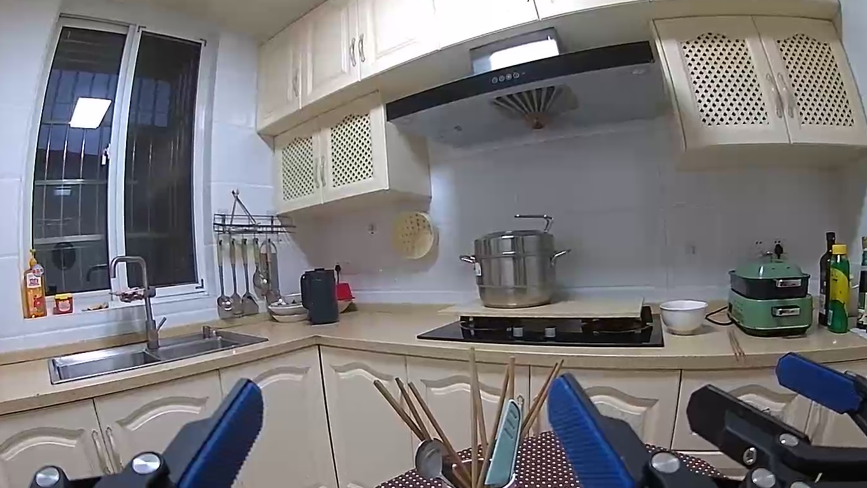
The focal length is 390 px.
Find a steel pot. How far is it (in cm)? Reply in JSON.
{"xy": [515, 270], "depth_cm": 120.3}
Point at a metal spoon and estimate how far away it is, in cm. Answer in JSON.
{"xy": [429, 456], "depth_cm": 34.8}
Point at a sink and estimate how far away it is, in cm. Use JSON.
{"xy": [146, 353], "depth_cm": 117.3}
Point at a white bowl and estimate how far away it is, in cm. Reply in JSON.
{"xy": [682, 316], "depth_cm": 91.2}
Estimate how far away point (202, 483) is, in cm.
7.8
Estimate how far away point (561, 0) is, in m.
0.96
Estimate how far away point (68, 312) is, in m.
1.14
